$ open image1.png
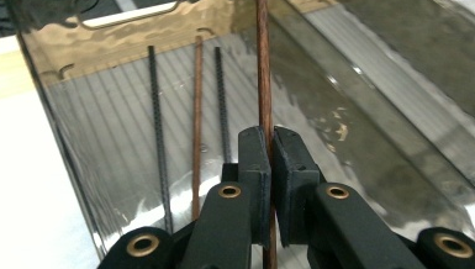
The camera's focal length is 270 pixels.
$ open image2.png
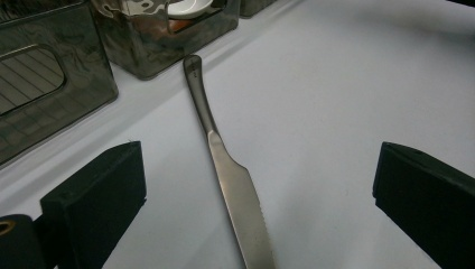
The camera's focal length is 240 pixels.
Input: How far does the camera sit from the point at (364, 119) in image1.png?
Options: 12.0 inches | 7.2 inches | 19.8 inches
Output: 7.2 inches
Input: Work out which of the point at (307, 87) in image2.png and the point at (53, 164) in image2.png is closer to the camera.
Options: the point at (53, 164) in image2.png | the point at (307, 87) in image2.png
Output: the point at (53, 164) in image2.png
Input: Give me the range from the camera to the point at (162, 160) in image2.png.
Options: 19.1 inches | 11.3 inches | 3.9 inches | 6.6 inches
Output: 6.6 inches
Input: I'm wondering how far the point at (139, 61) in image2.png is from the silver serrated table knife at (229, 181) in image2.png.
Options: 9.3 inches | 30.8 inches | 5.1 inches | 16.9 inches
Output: 5.1 inches
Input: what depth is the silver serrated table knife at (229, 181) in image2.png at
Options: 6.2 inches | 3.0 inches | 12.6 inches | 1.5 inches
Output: 6.2 inches
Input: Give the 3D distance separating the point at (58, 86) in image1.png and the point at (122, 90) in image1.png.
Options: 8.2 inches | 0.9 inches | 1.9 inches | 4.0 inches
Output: 1.9 inches
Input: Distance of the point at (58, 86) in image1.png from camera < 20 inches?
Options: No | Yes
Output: Yes
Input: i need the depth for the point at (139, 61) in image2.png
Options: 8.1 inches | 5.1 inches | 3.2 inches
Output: 8.1 inches
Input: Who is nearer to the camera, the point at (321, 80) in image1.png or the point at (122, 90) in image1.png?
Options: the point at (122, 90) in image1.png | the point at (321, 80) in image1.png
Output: the point at (321, 80) in image1.png
